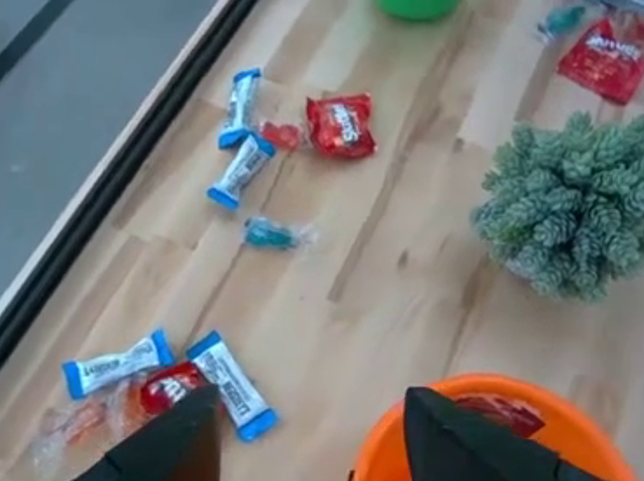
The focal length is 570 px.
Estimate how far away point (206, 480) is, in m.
0.090
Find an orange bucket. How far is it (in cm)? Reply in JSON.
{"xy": [569, 434], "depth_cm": 34.6}
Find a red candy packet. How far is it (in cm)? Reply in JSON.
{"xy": [337, 115], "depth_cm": 56.7}
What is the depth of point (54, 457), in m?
0.465
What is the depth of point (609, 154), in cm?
39.7
